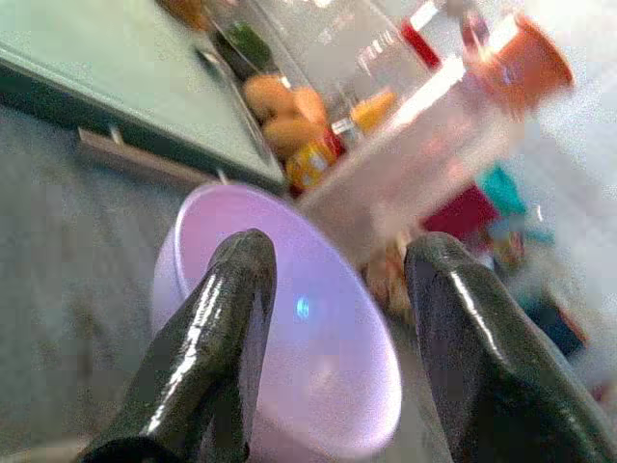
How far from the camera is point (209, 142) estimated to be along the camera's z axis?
308 mm

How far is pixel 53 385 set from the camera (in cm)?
12.7

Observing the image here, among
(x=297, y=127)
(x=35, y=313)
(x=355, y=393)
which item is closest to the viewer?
(x=35, y=313)

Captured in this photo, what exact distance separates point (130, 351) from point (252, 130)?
0.299 meters

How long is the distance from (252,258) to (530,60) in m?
0.289

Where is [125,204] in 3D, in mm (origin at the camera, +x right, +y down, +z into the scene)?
(-98, -11, 210)

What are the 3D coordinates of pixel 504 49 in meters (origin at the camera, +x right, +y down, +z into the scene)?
(0.144, -0.128, 0.284)

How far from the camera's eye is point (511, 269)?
0.540 m

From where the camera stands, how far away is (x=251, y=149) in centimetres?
37.5

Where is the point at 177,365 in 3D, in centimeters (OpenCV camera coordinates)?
(-1.9, 2.1, 5.8)

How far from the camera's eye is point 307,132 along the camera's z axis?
0.454 m

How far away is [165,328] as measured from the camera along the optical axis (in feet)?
0.210

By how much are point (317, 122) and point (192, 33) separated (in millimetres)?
197

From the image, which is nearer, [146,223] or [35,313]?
[35,313]

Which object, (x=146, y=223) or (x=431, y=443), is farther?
(x=431, y=443)

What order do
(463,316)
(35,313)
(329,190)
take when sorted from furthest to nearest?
(329,190) → (35,313) → (463,316)

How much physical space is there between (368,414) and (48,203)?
174mm

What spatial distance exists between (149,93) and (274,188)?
145 millimetres

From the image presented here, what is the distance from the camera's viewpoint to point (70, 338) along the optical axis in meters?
0.142

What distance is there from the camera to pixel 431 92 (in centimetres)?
30.9

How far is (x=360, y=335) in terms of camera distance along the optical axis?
231 mm

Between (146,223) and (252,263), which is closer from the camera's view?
(252,263)

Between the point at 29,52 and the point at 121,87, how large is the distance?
0.055m
